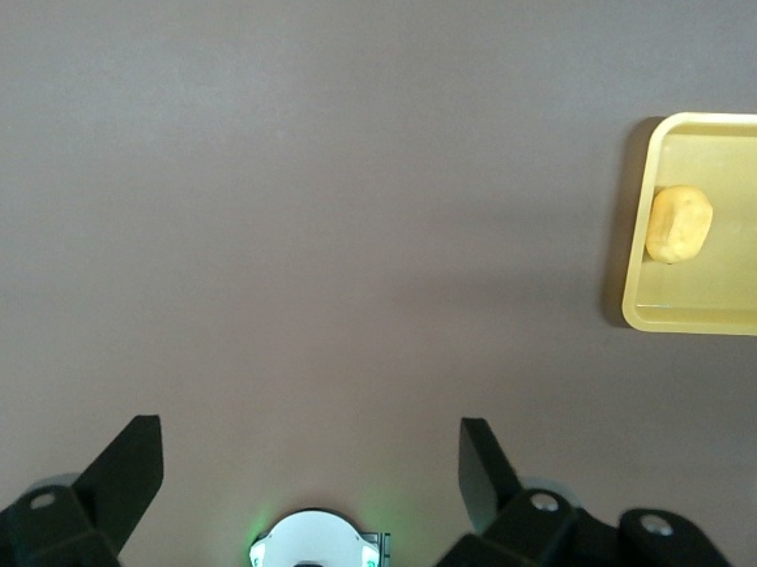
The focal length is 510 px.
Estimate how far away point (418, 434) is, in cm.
68.1
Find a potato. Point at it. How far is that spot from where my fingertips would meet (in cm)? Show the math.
Where the fingertips would meet: pixel (311, 450), depth ≈ 16.4 cm
Potato: pixel (683, 211), depth ≈ 56.9 cm
Ahead = object depth − fingertip depth = 56.9 − 16.4 = 40.5 cm
Right of the fingertips ≈ 39.6 cm
Down from the fingertips ≈ -11.7 cm
Straight-line distance = √(ahead² + right² + down²) = √(40.5² + 39.6² + (-11.7)²) = 57.8 cm
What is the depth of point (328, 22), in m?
0.574
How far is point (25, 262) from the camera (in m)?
0.649
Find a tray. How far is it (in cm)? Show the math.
Location: (706, 150)
Opposite edges: (689, 112), (689, 331)
Apparent size = 331 − 112 = 219 px
True size ≈ 26.3 cm
Distance = focal length × true size / apparent size = 510 × 26.3 / 219 = 61.2 cm
